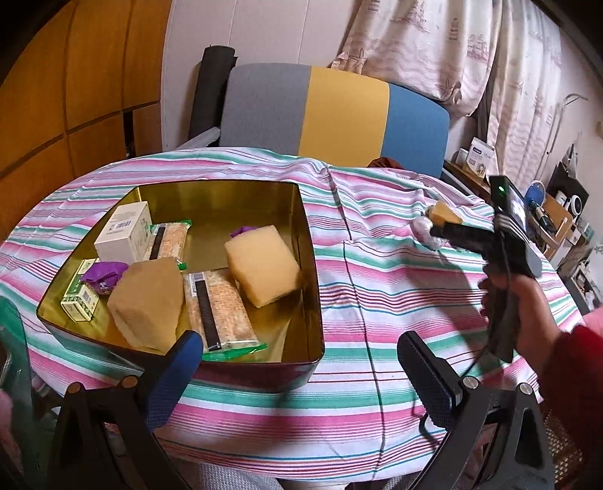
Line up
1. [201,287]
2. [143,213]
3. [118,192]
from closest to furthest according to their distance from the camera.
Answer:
[201,287]
[143,213]
[118,192]

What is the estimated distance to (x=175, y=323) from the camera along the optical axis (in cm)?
17.0

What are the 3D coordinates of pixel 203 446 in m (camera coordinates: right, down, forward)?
(-0.070, 0.133, 0.119)

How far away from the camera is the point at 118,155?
743 millimetres

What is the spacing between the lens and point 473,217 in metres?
0.520

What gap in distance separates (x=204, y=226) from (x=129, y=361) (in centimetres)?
21.9

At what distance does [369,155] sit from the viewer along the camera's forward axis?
0.933 meters

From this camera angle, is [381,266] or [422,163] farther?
[422,163]

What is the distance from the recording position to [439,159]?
930 millimetres

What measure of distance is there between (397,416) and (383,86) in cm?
117.4

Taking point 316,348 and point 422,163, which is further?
point 422,163

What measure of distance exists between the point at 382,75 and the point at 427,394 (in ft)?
4.176

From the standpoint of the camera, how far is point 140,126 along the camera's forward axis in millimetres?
821

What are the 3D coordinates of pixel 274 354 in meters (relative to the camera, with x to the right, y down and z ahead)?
(-0.021, 0.078, 0.187)

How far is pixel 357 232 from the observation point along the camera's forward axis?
0.334 m

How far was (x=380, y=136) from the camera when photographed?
886mm

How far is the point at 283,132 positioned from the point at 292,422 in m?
1.018

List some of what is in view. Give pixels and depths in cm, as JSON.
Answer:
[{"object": "striped table", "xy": [396, 294], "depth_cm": 26.2}]
